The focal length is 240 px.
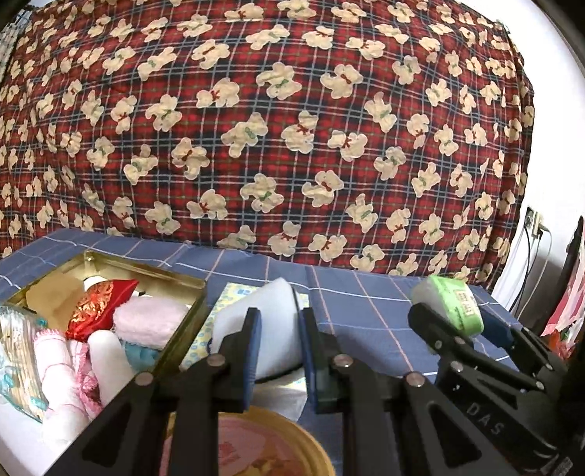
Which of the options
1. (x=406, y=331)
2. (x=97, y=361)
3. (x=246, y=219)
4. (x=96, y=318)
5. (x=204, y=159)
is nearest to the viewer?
(x=97, y=361)

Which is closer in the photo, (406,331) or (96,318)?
(96,318)

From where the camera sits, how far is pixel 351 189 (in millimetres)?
438

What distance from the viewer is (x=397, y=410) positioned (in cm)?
5.7

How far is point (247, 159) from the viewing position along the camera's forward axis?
0.394 metres

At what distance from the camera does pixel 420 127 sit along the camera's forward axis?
15.96 inches

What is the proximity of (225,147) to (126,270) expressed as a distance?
255 mm

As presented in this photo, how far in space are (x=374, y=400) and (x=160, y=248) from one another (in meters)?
0.445

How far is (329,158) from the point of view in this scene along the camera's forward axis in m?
0.412

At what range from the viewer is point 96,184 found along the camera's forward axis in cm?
36.9

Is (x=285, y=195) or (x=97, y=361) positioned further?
(x=285, y=195)

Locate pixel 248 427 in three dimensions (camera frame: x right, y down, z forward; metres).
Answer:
(-0.023, 0.102, 0.097)

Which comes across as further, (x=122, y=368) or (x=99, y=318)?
(x=99, y=318)

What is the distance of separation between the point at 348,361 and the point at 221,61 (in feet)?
1.492

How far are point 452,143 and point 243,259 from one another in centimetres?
52.7

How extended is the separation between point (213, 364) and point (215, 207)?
38.1 centimetres

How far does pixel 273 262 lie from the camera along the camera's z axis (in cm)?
44.0

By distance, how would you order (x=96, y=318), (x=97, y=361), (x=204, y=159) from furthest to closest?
1. (x=204, y=159)
2. (x=96, y=318)
3. (x=97, y=361)

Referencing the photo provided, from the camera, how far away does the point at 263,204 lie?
42.9cm

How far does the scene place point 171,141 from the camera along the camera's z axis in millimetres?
360

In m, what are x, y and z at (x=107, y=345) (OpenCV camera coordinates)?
(-0.146, 0.083, 0.132)

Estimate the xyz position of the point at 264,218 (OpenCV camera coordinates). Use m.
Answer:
(-0.052, -0.036, 0.440)

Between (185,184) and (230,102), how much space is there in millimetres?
167
